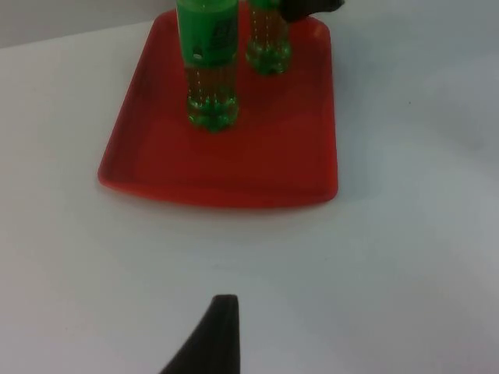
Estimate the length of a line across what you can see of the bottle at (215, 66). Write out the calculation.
Real span ≈ 5.4 cm
Endpoints: (184, 66), (235, 66)
Span in the image = 235 − 184 = 51 px
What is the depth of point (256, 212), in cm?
49.5
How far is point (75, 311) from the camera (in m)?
0.42
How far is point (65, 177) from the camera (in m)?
0.52
